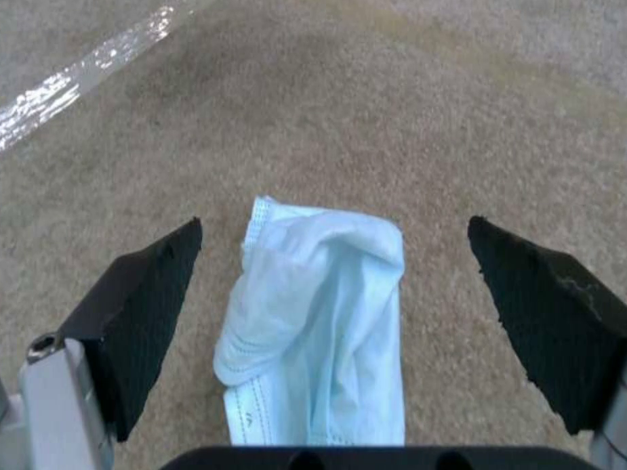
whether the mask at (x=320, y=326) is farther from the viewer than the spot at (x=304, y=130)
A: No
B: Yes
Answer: A
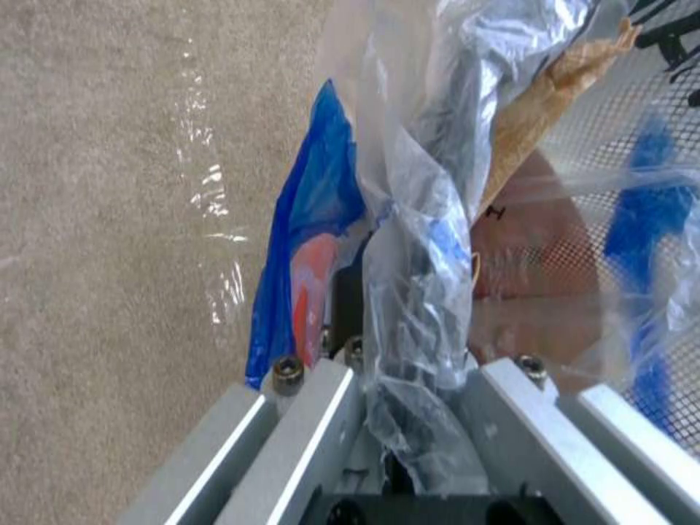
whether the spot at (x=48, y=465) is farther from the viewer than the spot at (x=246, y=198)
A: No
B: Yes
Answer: A
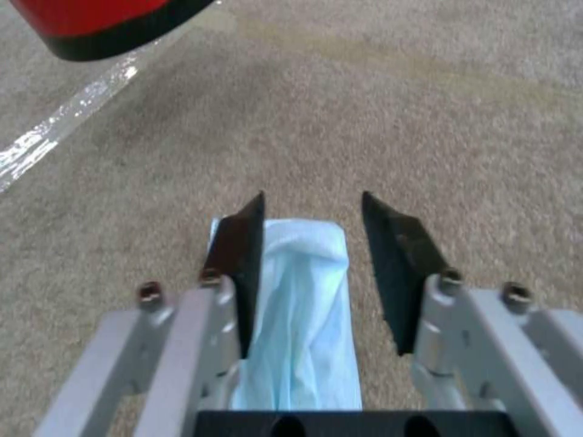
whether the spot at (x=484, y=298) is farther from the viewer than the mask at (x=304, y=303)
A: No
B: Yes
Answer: A
